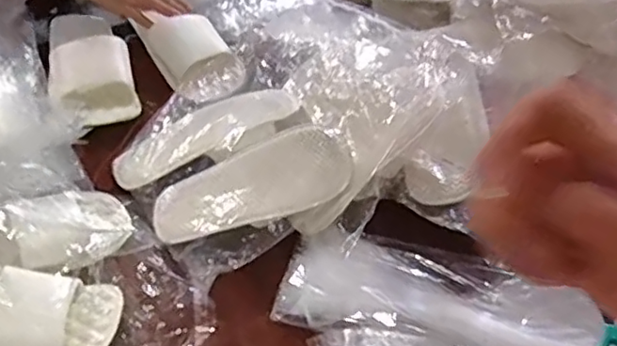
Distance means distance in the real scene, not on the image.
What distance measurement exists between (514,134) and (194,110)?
23.36 inches

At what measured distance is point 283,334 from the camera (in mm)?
618

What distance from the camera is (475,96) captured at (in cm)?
72.4

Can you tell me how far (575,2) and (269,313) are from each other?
20.45 inches

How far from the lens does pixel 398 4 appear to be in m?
0.873

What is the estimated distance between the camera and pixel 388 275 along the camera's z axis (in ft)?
2.121

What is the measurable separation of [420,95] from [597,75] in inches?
11.42

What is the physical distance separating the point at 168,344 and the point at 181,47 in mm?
460

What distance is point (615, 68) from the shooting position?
800 millimetres

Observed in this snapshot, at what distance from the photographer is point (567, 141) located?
22.5cm

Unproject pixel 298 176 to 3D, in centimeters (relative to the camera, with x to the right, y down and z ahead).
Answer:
(-1.1, 0.4, 68.1)

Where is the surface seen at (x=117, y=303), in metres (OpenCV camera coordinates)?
(-0.187, 0.127, 0.606)

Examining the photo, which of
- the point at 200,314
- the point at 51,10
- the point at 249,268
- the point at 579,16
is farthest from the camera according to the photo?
the point at 51,10

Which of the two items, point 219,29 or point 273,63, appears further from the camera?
point 219,29

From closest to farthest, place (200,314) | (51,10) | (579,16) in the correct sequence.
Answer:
(200,314) < (579,16) < (51,10)

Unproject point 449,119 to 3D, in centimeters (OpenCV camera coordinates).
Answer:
(15.5, -5.9, 68.4)

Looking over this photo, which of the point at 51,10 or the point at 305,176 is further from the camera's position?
the point at 51,10

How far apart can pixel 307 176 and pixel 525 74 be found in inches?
12.54

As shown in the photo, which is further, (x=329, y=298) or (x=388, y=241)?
(x=388, y=241)

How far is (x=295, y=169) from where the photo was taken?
68.0 cm

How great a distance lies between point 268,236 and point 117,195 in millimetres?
194

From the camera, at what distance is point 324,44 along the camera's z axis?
0.758 metres

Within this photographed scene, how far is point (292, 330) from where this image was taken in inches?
24.50
